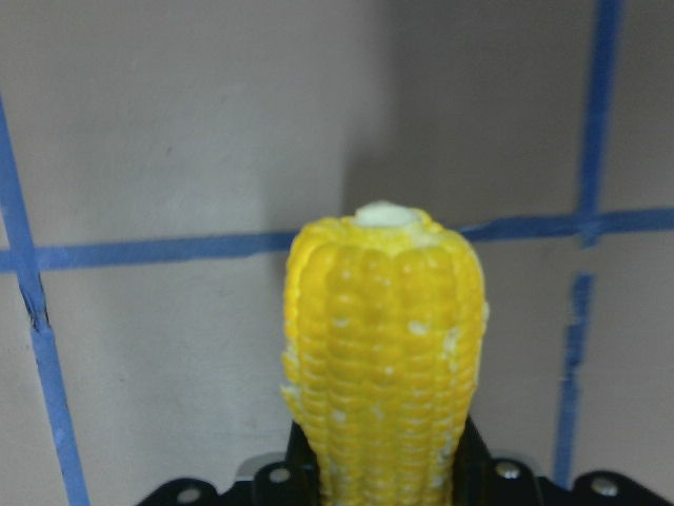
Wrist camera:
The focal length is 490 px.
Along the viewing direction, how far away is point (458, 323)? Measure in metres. 0.111 m.
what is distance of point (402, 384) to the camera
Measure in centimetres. 11.0 cm.
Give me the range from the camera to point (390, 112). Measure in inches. 7.6 in.
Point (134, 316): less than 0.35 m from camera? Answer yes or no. Yes.
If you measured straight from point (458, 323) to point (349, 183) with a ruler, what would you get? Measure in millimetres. 103 mm.
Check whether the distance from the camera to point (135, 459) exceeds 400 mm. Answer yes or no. No.
